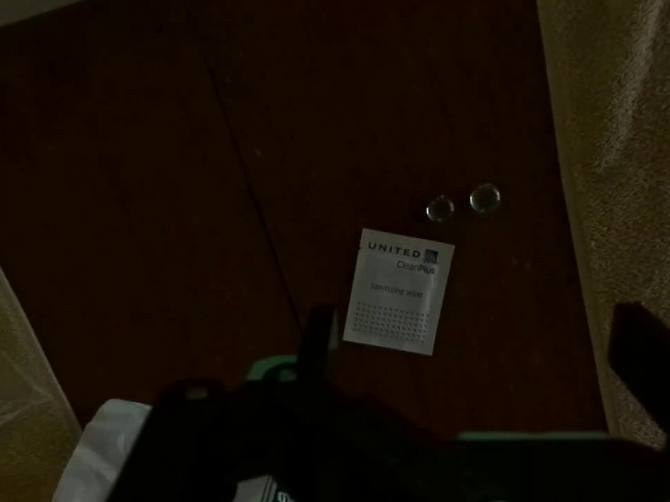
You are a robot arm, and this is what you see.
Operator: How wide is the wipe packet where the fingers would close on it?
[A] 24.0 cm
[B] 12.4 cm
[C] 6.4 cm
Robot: C
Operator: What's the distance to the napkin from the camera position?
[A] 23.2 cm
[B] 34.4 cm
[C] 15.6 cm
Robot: B
